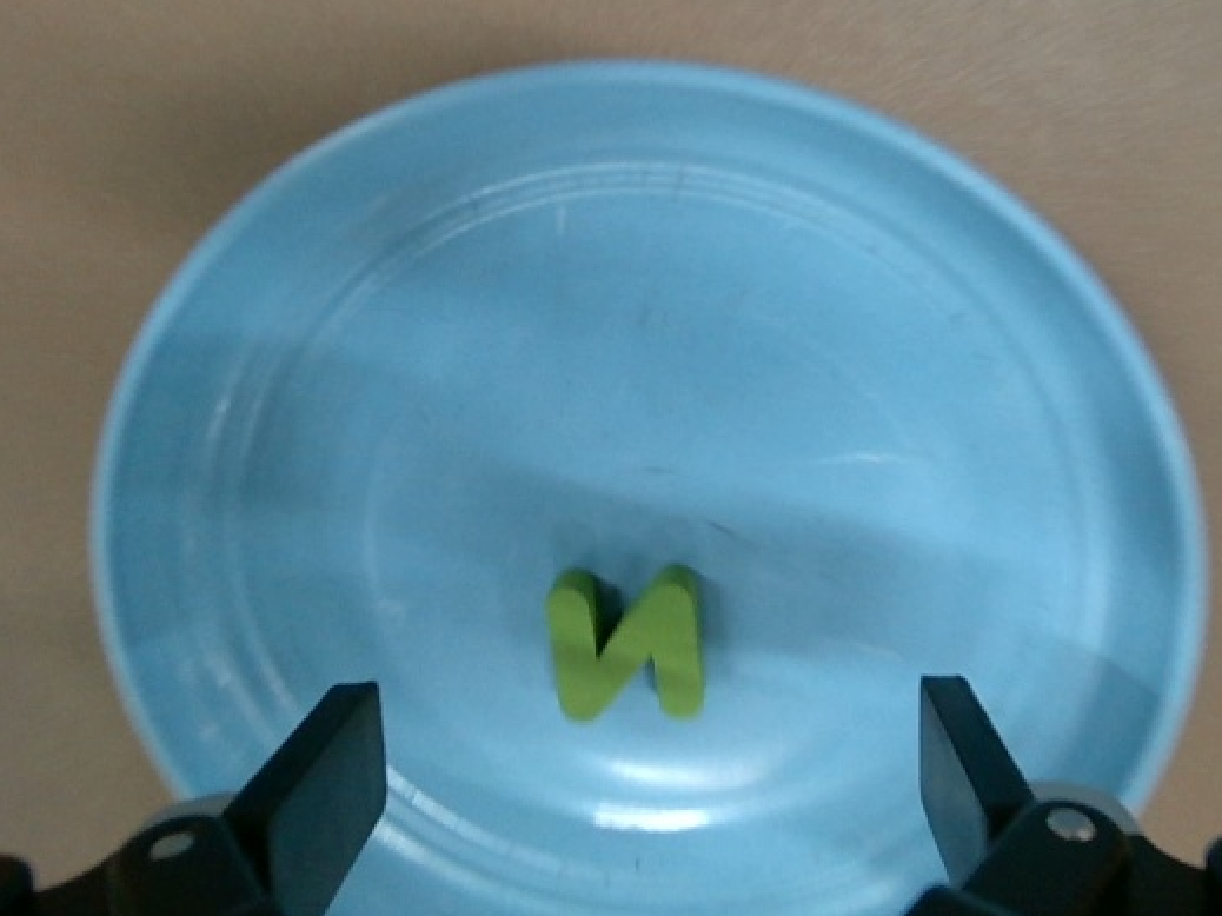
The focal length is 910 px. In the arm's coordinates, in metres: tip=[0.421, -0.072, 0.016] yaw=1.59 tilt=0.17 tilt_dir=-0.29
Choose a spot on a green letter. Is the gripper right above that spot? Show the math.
Green letter: at (655, 632)
Where the gripper would land: (658, 655)
Offset right in the picture: about 0.000 m
Offset up in the picture: about 0.005 m
Picture right, in the arm's axes = (cos(yaw), sin(yaw)) = (cos(1.59), sin(1.59)) = (-0.019, 1.000)
Picture up, in the arm's axes = (-sin(yaw), cos(yaw)) = (-1.000, -0.019)
Move = offset right * picture right + offset up * picture up = 0.000 * (-0.019, 1.000) + 0.005 * (-1.000, -0.019) = (-0.005, 0.000) m
Target = tip + move = (0.421, -0.072) + (-0.005, 0.000) = (0.416, -0.072) m
Length of the move = sqrt((-0.005)^2 + 0.000^2) = 0.005 m
Lined up (within 0.02 m)? 0.005 < 0.02, so yes
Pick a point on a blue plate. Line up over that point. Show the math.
Blue plate: at (620, 321)
Where the gripper would land: (658, 655)
Offset right in the picture: about -0.006 m
Offset up in the picture: about 0.064 m
Picture right, in the arm's axes = (cos(yaw), sin(yaw)) = (cos(1.59), sin(1.59)) = (-0.019, 1.000)
Picture up, in the arm's axes = (-sin(yaw), cos(yaw)) = (-1.000, -0.019)
Move = offset right * picture right + offset up * picture up = -0.006 * (-0.019, 1.000) + 0.064 * (-1.000, -0.019) = (-0.064, -0.007) m
Target = tip + move = (0.421, -0.072) + (-0.064, -0.007) = (0.357, -0.079) m
Length of the move = sqrt((-0.064)^2 + (-0.007)^2) = 0.064 m
Already lined up (within 0.02 m)? 0.064 >= 0.02, so no
